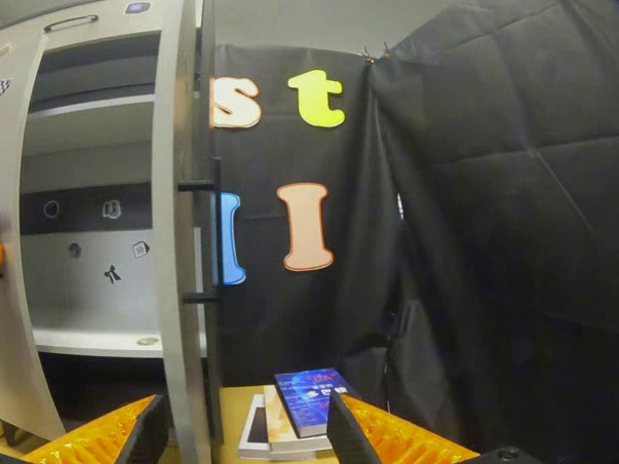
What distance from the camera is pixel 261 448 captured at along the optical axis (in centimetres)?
51.3

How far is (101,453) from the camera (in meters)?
0.069

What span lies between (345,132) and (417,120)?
0.774 feet

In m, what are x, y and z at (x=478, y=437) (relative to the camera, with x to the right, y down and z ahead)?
(0.474, 0.561, 0.601)

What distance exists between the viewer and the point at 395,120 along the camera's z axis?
0.929m

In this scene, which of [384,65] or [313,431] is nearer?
[313,431]

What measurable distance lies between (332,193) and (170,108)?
0.786 metres

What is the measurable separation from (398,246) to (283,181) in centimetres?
39.6

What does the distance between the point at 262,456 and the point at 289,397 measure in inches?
6.24

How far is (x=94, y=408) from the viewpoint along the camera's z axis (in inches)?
17.08

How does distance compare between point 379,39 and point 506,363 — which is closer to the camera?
point 506,363

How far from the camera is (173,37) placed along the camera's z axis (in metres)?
0.195

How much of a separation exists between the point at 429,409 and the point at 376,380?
0.220 meters

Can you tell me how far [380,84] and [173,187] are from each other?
3.190ft

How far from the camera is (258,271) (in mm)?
906

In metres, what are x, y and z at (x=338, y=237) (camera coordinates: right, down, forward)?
(0.086, 0.018, 0.968)

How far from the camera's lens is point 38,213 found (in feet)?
1.874

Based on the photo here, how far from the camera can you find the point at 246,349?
0.892 m

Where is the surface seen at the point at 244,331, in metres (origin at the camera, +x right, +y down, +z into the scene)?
(-0.180, 0.322, 0.892)

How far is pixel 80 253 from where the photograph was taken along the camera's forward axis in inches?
23.81

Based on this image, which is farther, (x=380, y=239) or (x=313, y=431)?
(x=380, y=239)
